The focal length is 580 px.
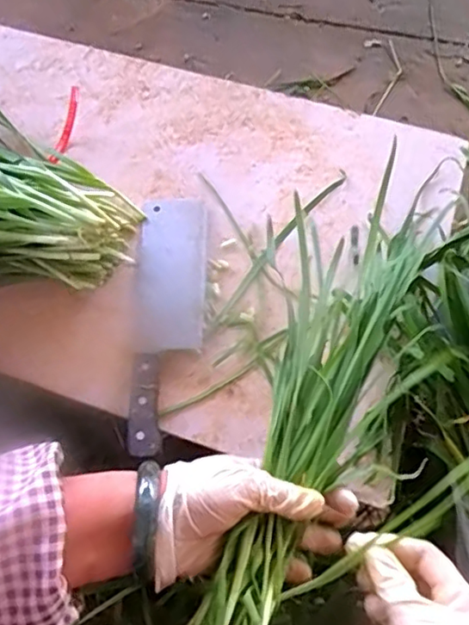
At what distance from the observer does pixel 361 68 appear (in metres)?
1.06

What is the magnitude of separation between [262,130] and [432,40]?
0.64 meters

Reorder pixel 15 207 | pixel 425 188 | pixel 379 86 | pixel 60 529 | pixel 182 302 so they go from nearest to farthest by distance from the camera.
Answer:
pixel 60 529, pixel 15 207, pixel 182 302, pixel 425 188, pixel 379 86

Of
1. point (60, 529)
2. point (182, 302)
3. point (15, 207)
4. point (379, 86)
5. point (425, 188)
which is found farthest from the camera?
point (379, 86)

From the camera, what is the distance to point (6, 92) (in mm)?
644

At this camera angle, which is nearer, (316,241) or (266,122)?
(316,241)

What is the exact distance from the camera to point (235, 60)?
1.06m

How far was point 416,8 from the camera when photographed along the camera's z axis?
1.12 meters

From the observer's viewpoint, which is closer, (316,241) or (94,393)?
(94,393)

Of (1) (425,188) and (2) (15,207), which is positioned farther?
(1) (425,188)

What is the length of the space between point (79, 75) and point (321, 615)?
66.2 cm

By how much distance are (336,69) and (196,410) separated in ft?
2.58

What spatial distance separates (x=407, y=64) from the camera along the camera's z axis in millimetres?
1062

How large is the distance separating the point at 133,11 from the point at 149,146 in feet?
1.83

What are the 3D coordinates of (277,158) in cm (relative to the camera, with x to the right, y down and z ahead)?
(4.7, -16.7, 63.2)

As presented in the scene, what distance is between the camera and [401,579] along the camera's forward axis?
1.224 ft

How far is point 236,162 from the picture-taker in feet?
2.07

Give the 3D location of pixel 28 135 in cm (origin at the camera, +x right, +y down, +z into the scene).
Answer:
(-22.9, -19.7, 63.7)

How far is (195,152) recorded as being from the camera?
2.085 ft

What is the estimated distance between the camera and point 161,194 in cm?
61.5

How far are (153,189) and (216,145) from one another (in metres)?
0.09

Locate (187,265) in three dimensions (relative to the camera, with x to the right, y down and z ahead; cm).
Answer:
(-4.8, -4.7, 58.0)
